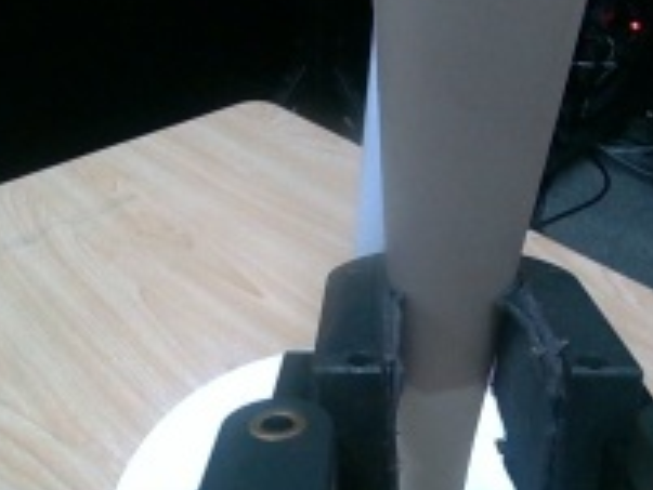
Q: Which is further into the scene, point <297, 248> or point <303, 47>?
A: point <303, 47>
Q: Which is further into the scene, point <586, 232> or point <177, 245>?
A: point <586, 232>
Q: Which is further into the scene, point <618, 222> or point <255, 303>?
A: point <618, 222>
Q: Does the gap between the lens and point <586, 455> exceed 10cm? Write 1 for yes and 0 for no.
A: 0
